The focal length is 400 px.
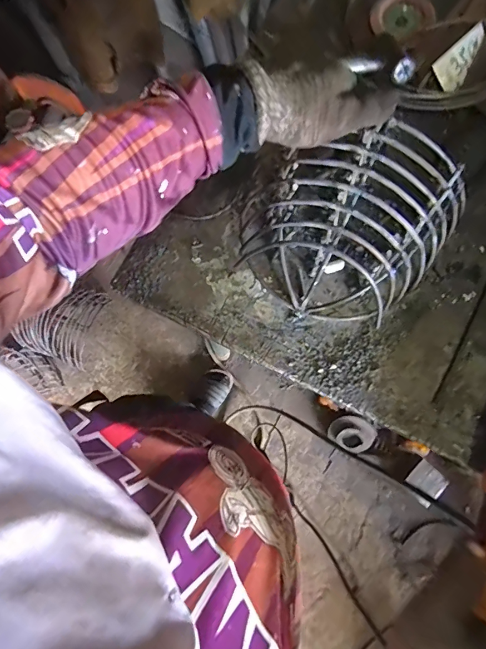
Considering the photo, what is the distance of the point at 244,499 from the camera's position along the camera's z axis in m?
0.306

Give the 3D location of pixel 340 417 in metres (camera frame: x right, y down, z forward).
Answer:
(0.296, 0.283, 1.212)

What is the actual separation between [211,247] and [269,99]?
181 millimetres

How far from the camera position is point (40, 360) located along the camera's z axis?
126.1 cm

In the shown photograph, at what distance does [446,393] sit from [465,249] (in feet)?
0.570

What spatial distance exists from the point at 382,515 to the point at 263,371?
22.27 inches

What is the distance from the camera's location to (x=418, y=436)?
42.7 centimetres

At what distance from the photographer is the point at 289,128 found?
0.339m

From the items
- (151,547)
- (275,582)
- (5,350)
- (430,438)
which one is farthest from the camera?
(5,350)

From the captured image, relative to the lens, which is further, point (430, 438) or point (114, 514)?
point (430, 438)

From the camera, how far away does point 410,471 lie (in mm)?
1165

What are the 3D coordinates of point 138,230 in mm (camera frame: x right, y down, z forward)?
(-90, -81, 341)

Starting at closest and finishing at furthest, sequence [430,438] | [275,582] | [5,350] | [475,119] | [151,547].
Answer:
[151,547]
[275,582]
[430,438]
[475,119]
[5,350]

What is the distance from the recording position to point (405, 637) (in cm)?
27.6

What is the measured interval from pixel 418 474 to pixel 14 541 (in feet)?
3.991

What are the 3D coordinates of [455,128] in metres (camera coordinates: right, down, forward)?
(0.264, -0.243, 0.494)

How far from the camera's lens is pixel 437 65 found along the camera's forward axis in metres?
0.469

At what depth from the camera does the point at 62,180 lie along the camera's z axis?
0.267 meters

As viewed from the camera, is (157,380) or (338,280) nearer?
(338,280)

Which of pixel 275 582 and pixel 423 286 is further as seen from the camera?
pixel 423 286

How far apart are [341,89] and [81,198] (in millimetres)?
238

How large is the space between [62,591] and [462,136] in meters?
0.590

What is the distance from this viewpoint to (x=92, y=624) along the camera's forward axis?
6.35 inches
